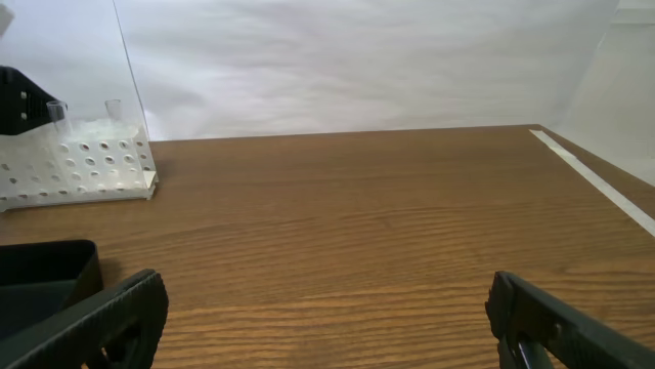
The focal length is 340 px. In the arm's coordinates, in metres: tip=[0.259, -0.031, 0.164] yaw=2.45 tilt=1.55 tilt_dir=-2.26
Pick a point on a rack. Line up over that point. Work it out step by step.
Rack: pixel (81, 165)
Spot straight below the gripper: below the picture
Error right in the picture ≈ -0.307 m
Error up in the picture ≈ 0.290 m
Picture right, in the arm's axes = (cos(yaw), sin(yaw)) = (cos(2.45), sin(2.45)) = (-0.770, 0.638)
Picture up, in the arm's axes = (-sin(yaw), cos(yaw)) = (-0.638, -0.770)
Move = error right × picture right + error up × picture up = -0.307 × (-0.770, 0.638) + 0.290 × (-0.638, -0.770) = (0.051, -0.419) m
Target = tip + move = (0.259, -0.031) + (0.051, -0.419) = (0.310, -0.450) m
Length of the move = √(0.051² + (-0.419)²) = 0.422 m
Already lined up (within 0.02 m)? 0.422 ≥ 0.02, so no
